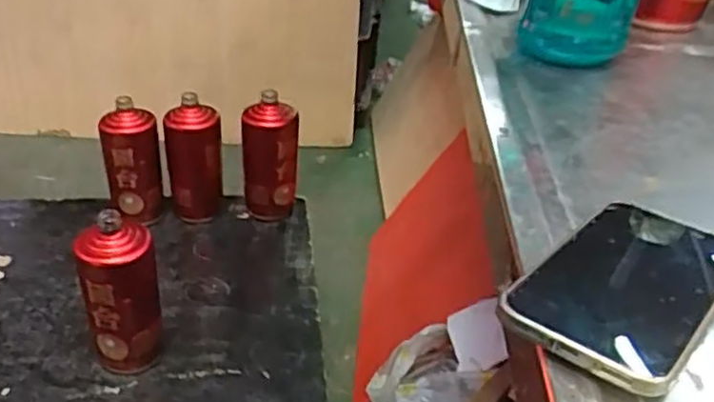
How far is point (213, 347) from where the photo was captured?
791 millimetres

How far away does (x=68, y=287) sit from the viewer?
864 mm

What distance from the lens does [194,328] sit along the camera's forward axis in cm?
82.5

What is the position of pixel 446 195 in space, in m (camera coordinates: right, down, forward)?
(0.158, -0.007, 1.314)

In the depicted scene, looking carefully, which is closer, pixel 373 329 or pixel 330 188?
pixel 373 329

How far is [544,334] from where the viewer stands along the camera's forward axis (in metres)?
0.317

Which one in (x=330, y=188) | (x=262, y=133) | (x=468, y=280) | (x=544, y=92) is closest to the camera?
(x=544, y=92)

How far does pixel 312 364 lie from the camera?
0.789 metres

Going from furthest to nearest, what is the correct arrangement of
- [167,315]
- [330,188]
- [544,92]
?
[330,188]
[167,315]
[544,92]

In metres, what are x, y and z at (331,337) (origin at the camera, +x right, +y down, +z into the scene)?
(-0.050, 0.253, 1.257)

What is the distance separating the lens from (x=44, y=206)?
1031 mm

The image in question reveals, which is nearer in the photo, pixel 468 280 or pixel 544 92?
pixel 544 92

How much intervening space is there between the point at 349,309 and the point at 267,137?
50.2 centimetres

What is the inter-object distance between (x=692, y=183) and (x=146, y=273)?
508 mm

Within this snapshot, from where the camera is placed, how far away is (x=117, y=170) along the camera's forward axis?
36.55 inches

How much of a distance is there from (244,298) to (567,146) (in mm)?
482

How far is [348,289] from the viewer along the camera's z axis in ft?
4.659

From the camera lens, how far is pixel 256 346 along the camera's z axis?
0.813m

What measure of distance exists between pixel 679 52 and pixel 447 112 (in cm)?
83.2

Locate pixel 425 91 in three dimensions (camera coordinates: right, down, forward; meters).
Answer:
(0.154, -0.259, 1.704)

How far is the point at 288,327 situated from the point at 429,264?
19.05 inches

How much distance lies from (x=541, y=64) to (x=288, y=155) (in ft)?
1.322

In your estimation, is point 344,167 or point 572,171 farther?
point 344,167
